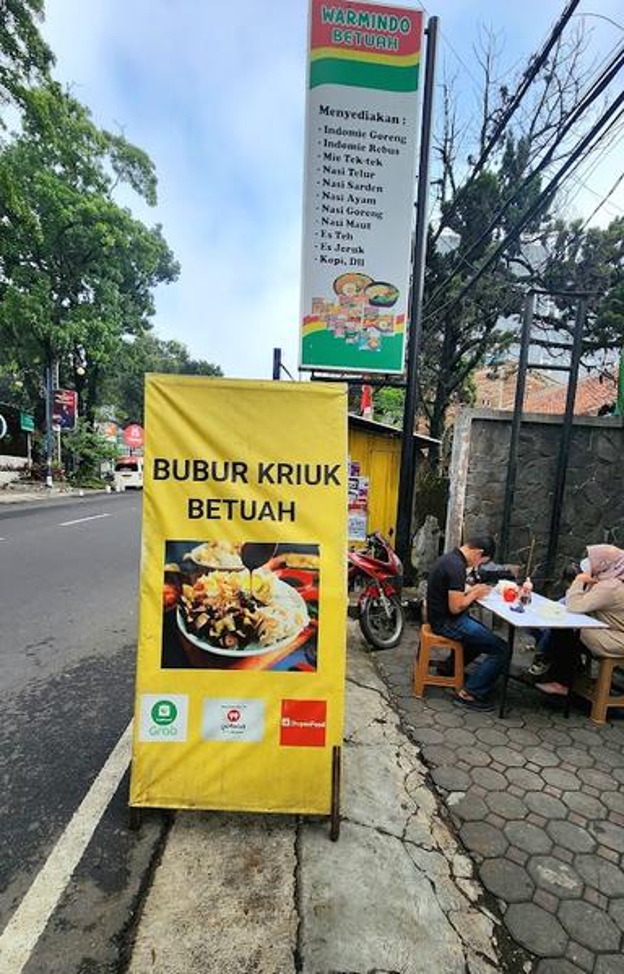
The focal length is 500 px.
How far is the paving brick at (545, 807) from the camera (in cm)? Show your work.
Edges: (525, 797), (566, 813)
Real span: about 24.7 cm
Span in pixels = sqrt((566 - 525)^2 + (813 - 797)^2) = 44 px
Distance = focal length * real span / span in pixels = 500 * 24.7 / 44 = 280.7 cm
